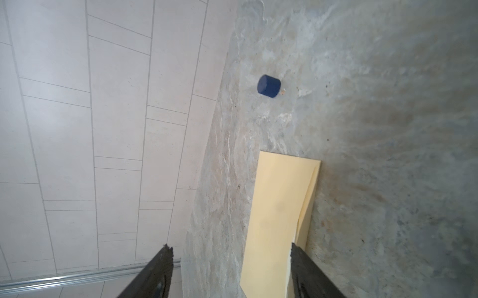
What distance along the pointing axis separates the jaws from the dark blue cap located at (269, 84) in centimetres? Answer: Approx. 19.7 cm.
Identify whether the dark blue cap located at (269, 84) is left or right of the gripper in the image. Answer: Right.
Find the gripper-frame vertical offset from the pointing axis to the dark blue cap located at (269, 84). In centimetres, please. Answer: 7.1 cm up.
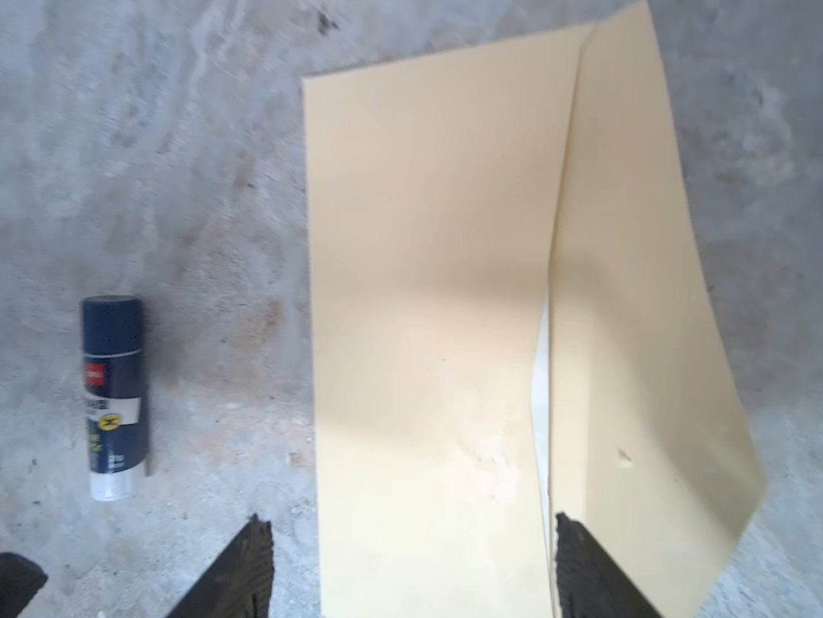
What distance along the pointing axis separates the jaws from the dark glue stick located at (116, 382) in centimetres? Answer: Approx. 11.8 cm.
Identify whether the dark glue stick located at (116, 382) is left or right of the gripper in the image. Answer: Left.
